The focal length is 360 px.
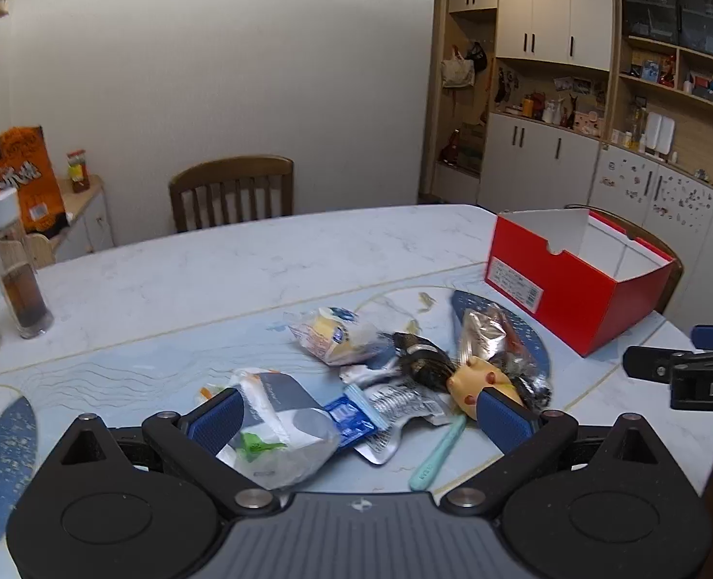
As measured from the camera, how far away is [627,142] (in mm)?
1662

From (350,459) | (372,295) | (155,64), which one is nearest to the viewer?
(350,459)

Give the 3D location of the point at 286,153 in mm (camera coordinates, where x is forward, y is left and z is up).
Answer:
(1257, 260, 503)

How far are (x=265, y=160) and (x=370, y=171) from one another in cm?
46.3

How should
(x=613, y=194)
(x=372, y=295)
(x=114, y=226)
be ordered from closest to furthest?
1. (x=372, y=295)
2. (x=114, y=226)
3. (x=613, y=194)

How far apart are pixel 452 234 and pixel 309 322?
0.427m

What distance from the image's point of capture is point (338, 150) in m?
1.345

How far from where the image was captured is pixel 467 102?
2.873 meters

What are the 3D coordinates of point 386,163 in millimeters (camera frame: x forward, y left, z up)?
(1468, -124, 533)

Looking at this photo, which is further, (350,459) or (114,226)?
(114,226)

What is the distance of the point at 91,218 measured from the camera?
2.726 ft

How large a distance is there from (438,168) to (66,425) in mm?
3413

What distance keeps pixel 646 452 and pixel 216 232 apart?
696 millimetres

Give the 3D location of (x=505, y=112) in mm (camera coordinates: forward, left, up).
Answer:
(2388, -1141, 1374)

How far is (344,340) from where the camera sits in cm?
33.5

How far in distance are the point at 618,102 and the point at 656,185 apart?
23.33 inches

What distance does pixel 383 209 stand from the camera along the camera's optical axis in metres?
0.799

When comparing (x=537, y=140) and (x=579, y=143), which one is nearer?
(x=579, y=143)

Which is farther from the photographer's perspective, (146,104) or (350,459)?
(146,104)

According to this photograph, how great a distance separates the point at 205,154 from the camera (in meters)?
1.124

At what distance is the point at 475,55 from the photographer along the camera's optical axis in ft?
8.900

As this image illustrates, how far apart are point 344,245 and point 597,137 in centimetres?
214.4

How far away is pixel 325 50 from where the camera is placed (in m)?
1.115
